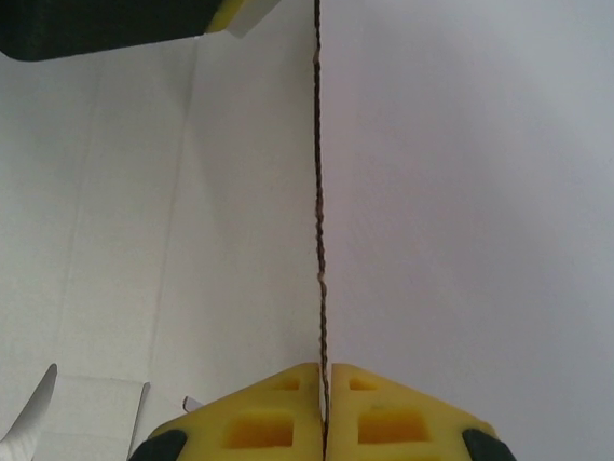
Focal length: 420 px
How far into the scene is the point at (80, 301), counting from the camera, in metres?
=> Roughly 0.194m from the viewpoint.
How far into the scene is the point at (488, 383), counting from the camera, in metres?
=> Roughly 0.216m from the viewpoint.
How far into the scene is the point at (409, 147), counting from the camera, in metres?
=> Roughly 0.248m from the viewpoint.
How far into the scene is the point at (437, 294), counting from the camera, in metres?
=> Roughly 0.225m from the viewpoint.
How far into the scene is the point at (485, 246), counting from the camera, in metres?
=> Roughly 0.239m from the viewpoint.
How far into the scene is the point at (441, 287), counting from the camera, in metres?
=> Roughly 0.226m from the viewpoint.
